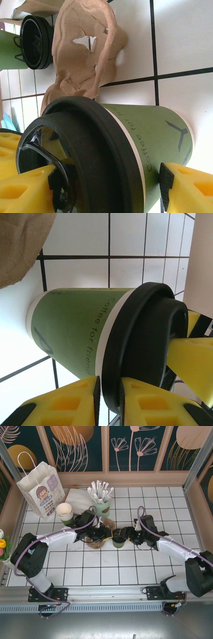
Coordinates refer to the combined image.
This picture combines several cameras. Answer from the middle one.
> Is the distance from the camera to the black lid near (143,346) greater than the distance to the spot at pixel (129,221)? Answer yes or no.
No
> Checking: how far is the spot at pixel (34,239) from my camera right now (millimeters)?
102
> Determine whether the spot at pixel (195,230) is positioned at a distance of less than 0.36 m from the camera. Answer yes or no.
No
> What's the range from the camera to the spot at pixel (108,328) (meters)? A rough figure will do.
0.09
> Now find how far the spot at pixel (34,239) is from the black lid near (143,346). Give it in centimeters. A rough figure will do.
9
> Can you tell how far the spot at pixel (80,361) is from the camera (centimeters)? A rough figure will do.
10
